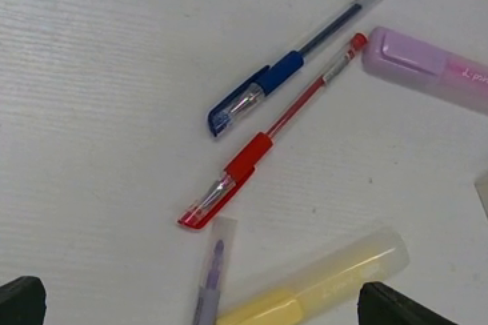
- As a shutter curtain closes across the frame starting from the left, which is hidden last, the yellow marker @ (331, 281) or the red pen @ (239, 169)?
= the yellow marker
- Viewed from the camera, which direction does the red pen @ (239, 169) move if it trades places with the purple marker @ (407, 61): left or right?
= right
- Switching this landscape shot to portrait by rotating it 90 degrees to the left, is the purple marker @ (407, 61) below or above the yellow marker @ (331, 281)?
= above
- Cropping away the upper part of the picture bit by bit, which of the purple marker @ (407, 61) or the red pen @ (239, 169) is the last to remain?
= the red pen
